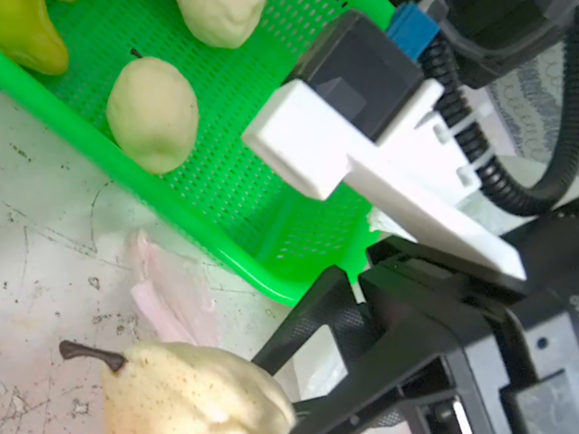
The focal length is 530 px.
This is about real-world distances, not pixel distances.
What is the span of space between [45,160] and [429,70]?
30.6 centimetres

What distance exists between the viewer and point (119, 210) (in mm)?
416

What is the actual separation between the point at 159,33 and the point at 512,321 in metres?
0.399

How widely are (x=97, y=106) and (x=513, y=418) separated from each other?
368mm

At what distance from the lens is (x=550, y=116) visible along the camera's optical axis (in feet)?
2.434

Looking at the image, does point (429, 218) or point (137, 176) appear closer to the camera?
point (429, 218)

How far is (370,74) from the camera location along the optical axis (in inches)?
6.67

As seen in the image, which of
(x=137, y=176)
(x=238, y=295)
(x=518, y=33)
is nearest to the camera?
(x=137, y=176)

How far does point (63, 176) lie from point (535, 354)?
34.7 centimetres

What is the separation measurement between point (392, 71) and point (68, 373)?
308 millimetres

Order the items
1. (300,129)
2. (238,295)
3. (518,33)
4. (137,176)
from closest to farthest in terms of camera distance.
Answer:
(300,129) < (137,176) < (238,295) < (518,33)

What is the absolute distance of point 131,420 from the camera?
0.497 feet

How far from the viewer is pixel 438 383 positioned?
0.504 ft

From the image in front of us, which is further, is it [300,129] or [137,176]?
[137,176]

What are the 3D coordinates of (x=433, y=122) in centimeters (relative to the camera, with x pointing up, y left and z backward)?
(2.8, -4.4, -19.2)

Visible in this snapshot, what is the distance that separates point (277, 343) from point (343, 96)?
0.098 m

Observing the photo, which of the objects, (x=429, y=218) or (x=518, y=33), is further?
(x=518, y=33)

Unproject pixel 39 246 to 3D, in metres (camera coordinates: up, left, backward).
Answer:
(-0.020, 0.189, -0.373)

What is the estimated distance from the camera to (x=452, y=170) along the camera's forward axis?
0.643ft

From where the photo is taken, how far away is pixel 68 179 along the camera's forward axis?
0.398m

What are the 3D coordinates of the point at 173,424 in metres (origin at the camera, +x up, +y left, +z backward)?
(-0.058, 0.035, -0.152)

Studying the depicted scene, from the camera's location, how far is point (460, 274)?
0.183 meters

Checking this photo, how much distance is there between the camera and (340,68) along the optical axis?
167 mm
